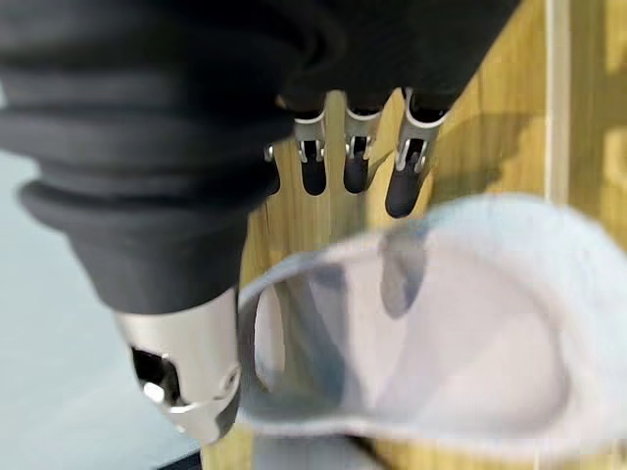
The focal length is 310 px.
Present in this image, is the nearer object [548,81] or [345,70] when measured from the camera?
[345,70]

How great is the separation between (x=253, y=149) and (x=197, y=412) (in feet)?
0.211

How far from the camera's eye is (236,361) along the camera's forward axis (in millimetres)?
78

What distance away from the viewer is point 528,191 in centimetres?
12.5

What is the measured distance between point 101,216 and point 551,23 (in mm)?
160

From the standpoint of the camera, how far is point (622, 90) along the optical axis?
99mm

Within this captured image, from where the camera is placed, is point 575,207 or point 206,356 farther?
point 575,207

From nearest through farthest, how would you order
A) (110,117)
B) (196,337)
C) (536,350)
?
(110,117), (196,337), (536,350)

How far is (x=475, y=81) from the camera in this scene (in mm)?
137

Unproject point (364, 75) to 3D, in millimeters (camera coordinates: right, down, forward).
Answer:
(16, -41, 74)

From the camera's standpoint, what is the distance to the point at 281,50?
0.053 meters

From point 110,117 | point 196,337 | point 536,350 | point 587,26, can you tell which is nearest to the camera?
point 110,117

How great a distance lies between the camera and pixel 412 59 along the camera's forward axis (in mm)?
70

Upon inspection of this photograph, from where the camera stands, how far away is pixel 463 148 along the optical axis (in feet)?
0.469

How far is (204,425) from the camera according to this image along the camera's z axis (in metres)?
0.080

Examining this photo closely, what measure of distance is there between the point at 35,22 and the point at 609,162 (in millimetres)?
154

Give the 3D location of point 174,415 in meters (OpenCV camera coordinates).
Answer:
(-0.030, 0.040, 0.075)

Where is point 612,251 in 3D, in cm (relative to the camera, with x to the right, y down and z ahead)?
(11.3, 0.1, 11.0)

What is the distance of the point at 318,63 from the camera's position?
6.5 cm

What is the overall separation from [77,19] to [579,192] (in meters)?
0.150

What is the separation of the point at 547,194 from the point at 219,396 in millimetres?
137

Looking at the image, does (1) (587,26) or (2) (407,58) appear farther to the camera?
(1) (587,26)

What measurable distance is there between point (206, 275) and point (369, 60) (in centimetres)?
5.8
